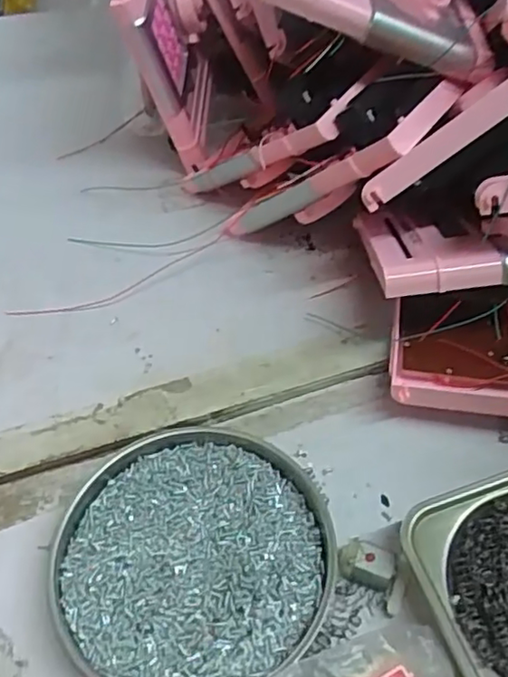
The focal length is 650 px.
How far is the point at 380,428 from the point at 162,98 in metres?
0.296

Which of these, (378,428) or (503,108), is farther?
(378,428)

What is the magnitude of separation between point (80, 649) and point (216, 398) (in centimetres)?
15.2

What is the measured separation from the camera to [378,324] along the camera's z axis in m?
0.439

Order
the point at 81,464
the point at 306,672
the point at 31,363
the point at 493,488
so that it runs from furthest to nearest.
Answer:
the point at 31,363, the point at 81,464, the point at 493,488, the point at 306,672

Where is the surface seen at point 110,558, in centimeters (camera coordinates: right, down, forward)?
(-7.1, 10.9, 33.0)

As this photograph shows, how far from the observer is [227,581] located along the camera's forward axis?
0.333 meters

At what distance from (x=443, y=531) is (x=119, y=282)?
0.271 metres

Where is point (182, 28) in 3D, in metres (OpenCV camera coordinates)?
(-0.056, -0.241, 0.500)

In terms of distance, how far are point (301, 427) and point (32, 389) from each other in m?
0.167

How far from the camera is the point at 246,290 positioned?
0.463 meters

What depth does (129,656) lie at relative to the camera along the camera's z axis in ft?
1.001

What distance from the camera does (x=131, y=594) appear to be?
320mm

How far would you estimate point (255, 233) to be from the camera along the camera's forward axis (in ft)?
1.631

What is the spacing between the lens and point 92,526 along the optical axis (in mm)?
345

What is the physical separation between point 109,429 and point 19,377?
0.238ft

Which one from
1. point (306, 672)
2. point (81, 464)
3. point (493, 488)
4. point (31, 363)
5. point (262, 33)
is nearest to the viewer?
point (306, 672)

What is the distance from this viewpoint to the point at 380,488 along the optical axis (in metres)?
0.372

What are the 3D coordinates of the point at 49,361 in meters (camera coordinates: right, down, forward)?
(-0.131, 0.015, 0.422)

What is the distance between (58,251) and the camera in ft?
1.600

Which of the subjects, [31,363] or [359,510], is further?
[31,363]

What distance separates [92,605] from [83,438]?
0.100 meters
